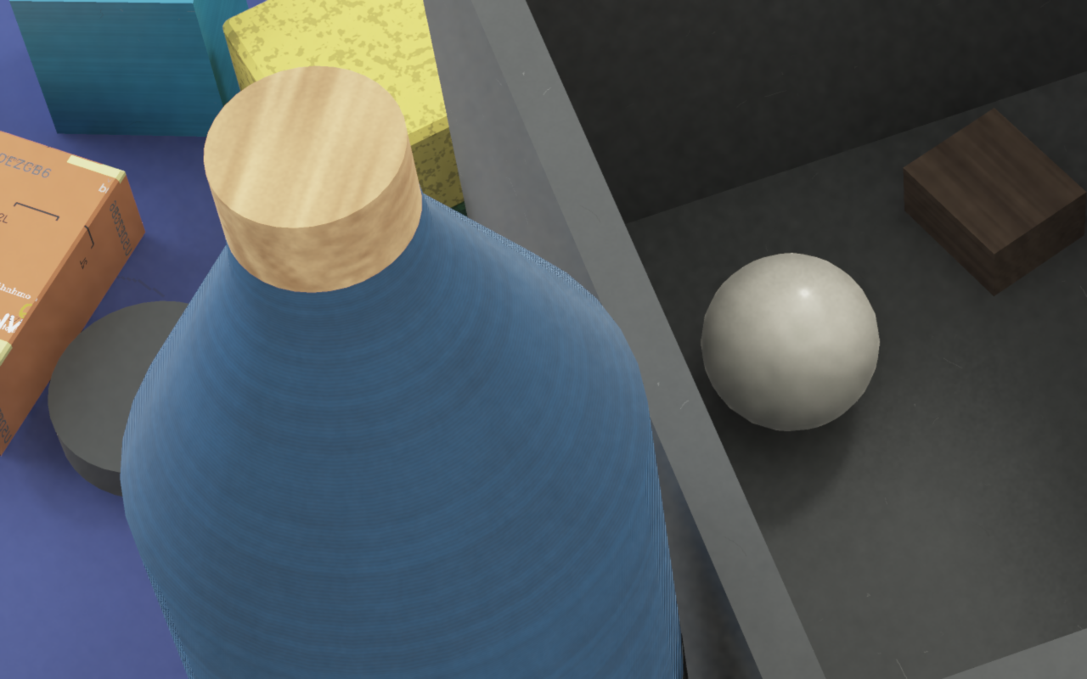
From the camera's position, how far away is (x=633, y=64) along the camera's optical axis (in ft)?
2.666

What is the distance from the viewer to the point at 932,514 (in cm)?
80.2

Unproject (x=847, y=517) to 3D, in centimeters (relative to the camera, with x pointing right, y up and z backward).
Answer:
(7.3, -4.3, -80.4)

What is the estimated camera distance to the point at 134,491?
54.6 cm

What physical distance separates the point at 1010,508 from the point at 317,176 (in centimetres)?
35.2

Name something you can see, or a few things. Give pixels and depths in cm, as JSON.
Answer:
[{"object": "ball", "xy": [790, 342], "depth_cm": 78.7}]

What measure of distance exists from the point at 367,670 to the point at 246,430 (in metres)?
0.044

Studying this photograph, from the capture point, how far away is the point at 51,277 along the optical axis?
84.3 cm

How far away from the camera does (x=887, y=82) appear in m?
0.850

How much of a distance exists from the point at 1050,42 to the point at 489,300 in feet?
1.231

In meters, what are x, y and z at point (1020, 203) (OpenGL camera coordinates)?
(0.118, 0.034, -0.829)

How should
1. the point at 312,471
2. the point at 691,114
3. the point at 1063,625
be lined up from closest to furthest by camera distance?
the point at 312,471 < the point at 1063,625 < the point at 691,114

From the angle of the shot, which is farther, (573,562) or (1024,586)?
(1024,586)

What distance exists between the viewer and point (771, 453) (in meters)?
0.816

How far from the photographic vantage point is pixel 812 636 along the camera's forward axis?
786mm

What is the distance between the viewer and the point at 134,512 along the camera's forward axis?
546mm

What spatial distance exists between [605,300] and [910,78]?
0.233 meters

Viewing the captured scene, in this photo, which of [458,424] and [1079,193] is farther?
[1079,193]
